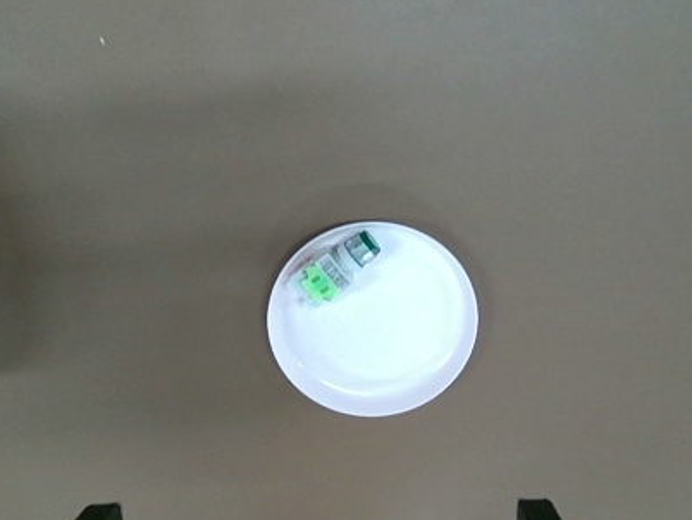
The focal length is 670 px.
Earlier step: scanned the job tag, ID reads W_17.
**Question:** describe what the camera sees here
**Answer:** A round white plate on a plain brownish surface holds a small clear-and-white part with a bright green section and a dark green end, and two black gripper tips show at the bottom edge.

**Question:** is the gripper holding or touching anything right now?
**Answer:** No, the gripper isn't holding or touching anything.

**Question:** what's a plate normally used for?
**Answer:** It's normally used for serving or holding food.

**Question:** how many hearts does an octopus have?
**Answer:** Three

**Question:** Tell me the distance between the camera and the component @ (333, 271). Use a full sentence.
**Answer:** In camera coordinates, the component @ (333, 271) has a depth of 0.558 m.

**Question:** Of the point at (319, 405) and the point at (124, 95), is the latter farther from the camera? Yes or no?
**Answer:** no

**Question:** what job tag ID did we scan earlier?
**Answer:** W_17

